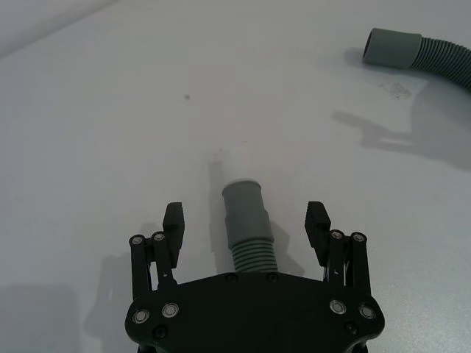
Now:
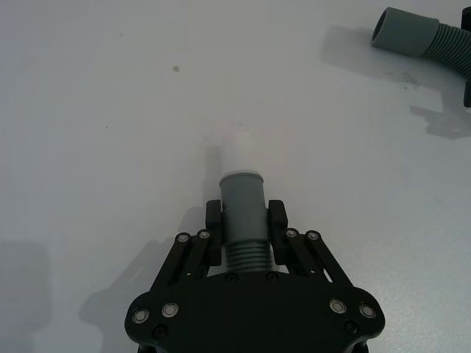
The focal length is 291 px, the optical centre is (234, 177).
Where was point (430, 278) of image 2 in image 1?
[430, 274]
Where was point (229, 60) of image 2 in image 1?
[230, 86]
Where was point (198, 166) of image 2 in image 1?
[203, 179]
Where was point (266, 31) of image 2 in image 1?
[262, 58]
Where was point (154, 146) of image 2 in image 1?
[163, 164]
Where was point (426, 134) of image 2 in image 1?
[420, 139]
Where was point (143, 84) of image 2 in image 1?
[153, 112]
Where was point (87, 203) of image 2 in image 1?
[106, 216]
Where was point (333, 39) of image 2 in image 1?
[325, 60]
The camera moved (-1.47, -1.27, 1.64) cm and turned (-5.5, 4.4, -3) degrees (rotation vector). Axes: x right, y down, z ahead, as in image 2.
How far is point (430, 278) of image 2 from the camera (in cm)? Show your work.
Match in image 1: (430, 274)
Lens distortion: small
Corrected for the turn = (430, 274) rotated by (5.5, -4.4, 3) degrees = (390, 249)
Disparity in x = 390 − 430 = -40 px
Pixels from centre = 390 − 234 = 156 px
Depth = (focal length × move right − pixels from centre × move ahead) ÷ disparity = (291 × (-1.47) − 156 × 1.64) ÷ (-40) = (-427.77 − 255.84) ÷ (-40) = -683.61 ÷ (-40) = 17.1 cm
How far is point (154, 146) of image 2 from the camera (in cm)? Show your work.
Match in image 1: (163, 164)
Lens distortion: small
Corrected for the turn = (163, 164) rotated by (5.5, -4.4, 3) degrees = (140, 131)
Disparity in y = 131 − 146 = -15 px
Pixels from centre = 131 − 177 = -46 px
Depth = (focal length × move down − pixels from centre × move ahead) ÷ disparity = (291 × (-1.27) − (-46) × 1.64) ÷ (-15) = (-369.57 − (-75.44)) ÷ (-15) = -294.13 ÷ (-15) = 19.6 cm
